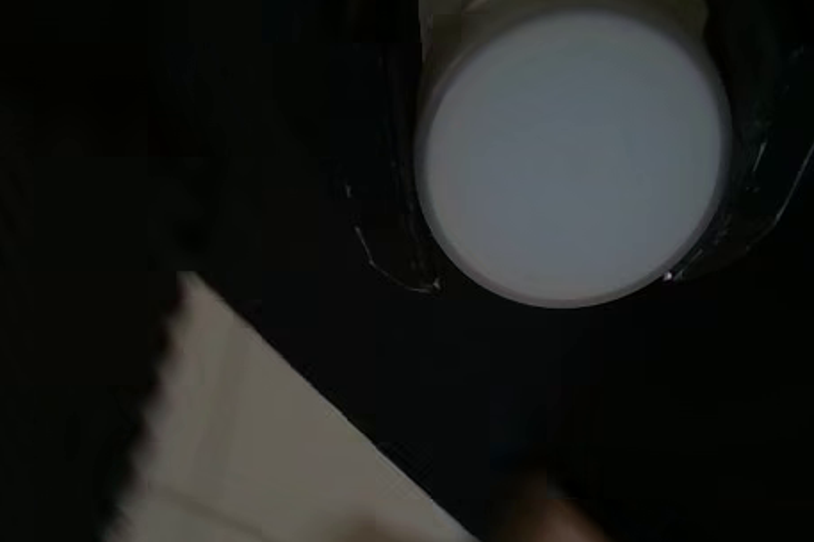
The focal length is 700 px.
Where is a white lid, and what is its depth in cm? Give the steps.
Position in the image: (574, 141)
Endpoints: (421, 157), (724, 157)
Span in pixels = 724 - 421 = 303 px
Actual span ~ 3.1 cm
Distance = focal length * actual span / span in pixels = 700 * 3.1 / 303 = 7.2 cm
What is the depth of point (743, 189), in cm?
8.2
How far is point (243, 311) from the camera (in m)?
0.748
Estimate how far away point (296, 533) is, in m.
0.809
